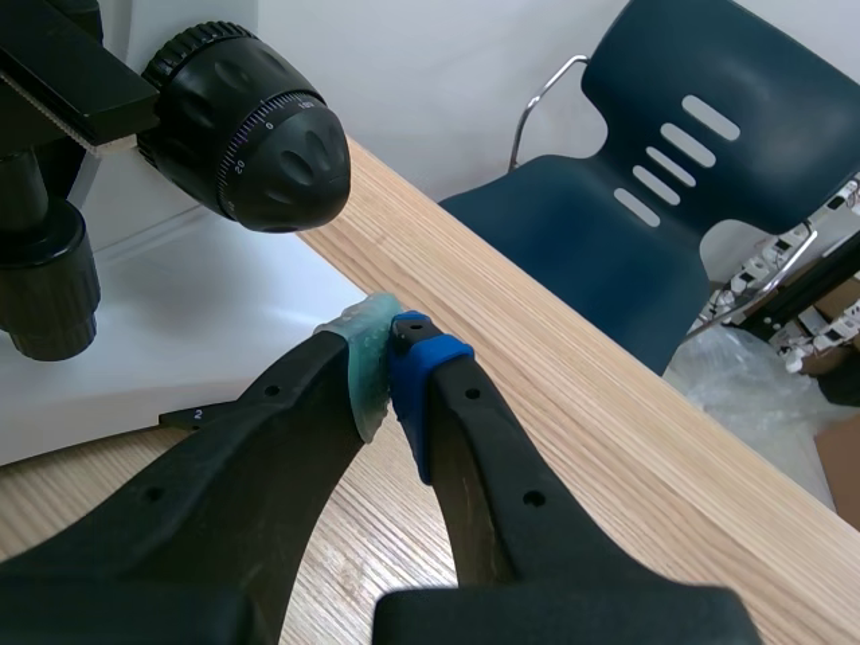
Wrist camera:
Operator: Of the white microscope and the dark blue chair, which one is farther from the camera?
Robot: The dark blue chair.
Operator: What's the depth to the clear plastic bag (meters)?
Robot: 1.472 m.
